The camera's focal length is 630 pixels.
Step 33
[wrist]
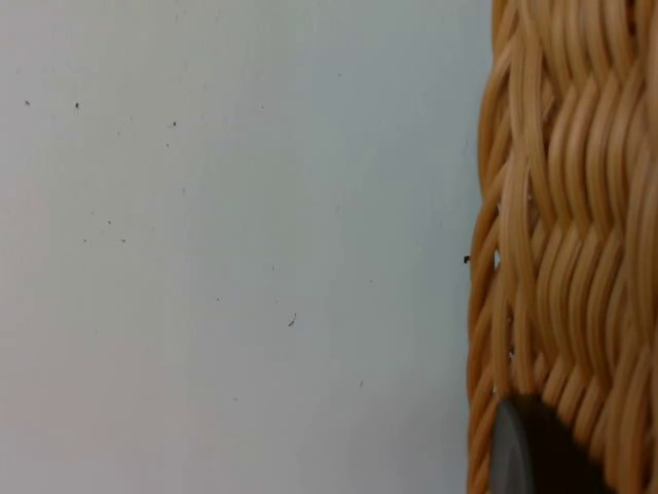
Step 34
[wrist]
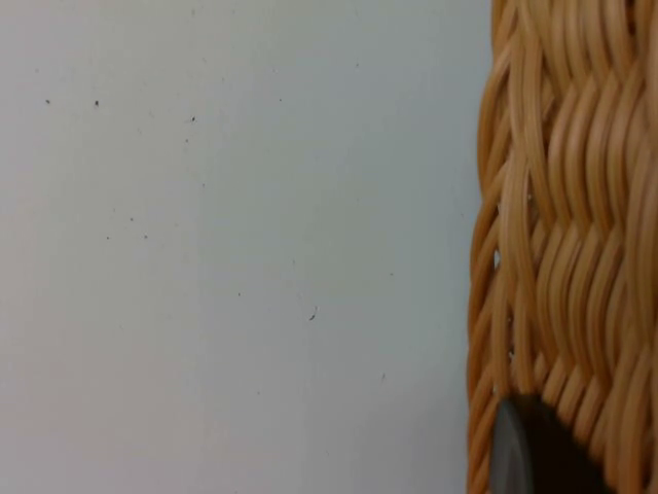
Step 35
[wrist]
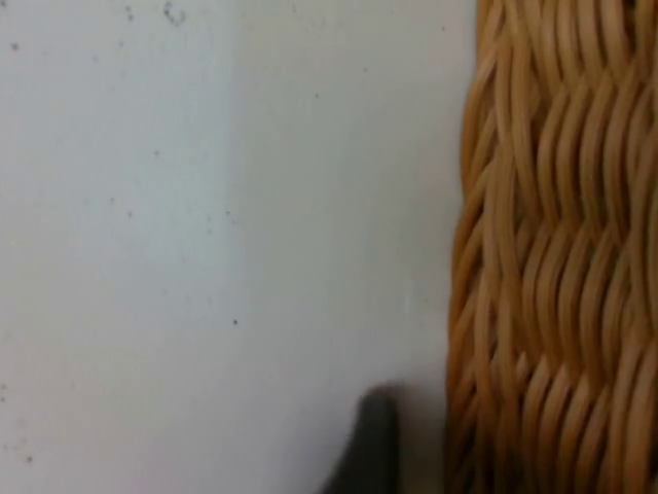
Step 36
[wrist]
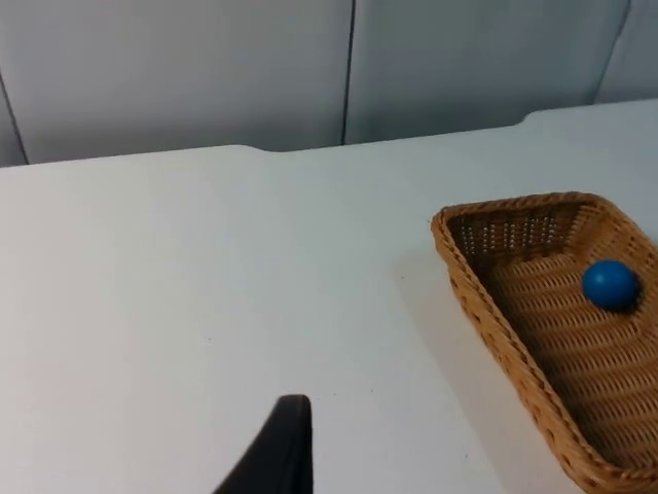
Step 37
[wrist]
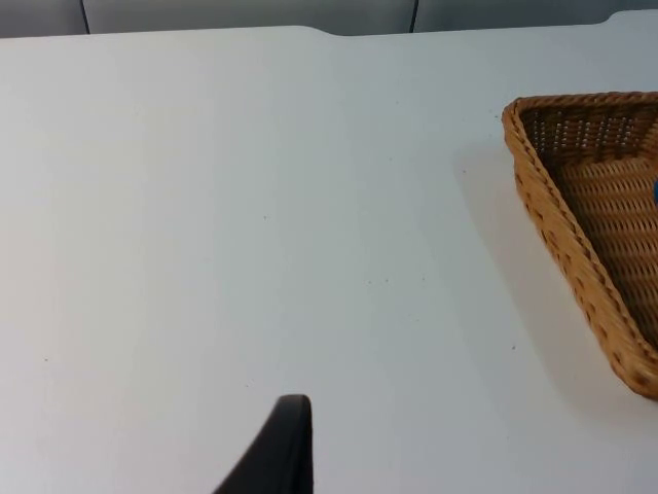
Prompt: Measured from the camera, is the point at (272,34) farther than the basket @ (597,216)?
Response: yes

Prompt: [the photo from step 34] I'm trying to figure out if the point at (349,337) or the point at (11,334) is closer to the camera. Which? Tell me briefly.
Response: Going with the point at (11,334).

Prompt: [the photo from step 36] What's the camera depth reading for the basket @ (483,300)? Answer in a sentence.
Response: The depth is 513 millimeters.

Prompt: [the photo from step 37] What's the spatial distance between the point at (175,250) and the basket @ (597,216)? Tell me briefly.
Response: Best guess: 369 millimeters.

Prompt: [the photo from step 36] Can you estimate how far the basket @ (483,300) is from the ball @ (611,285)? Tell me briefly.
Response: About 139 millimeters apart.

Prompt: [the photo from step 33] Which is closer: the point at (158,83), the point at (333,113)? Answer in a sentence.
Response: The point at (158,83) sits closer.

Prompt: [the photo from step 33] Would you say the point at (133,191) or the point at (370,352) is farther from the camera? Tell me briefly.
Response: The point at (370,352).

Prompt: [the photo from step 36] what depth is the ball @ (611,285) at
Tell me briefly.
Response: About 570 millimeters.

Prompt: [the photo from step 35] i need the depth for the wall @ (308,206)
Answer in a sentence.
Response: It's about 113 millimeters away.

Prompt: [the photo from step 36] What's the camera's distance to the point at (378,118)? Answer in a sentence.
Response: Its depth is about 881 millimeters.

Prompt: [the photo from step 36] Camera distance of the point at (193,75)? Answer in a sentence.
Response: It's about 770 millimeters away.

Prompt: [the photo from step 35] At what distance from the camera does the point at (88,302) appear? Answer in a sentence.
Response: It's about 106 millimeters away.

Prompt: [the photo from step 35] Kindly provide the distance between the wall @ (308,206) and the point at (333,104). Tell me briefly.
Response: Best guess: 19 millimeters.

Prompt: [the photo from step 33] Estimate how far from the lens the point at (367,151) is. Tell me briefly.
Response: About 268 millimeters from the camera.

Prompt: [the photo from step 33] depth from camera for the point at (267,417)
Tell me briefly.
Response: About 259 millimeters.

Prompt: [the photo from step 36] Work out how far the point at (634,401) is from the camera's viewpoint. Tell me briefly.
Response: About 514 millimeters.

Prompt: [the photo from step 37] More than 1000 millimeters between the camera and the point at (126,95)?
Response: no

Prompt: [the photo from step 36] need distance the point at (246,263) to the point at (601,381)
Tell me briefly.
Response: Somewhere around 340 millimeters.

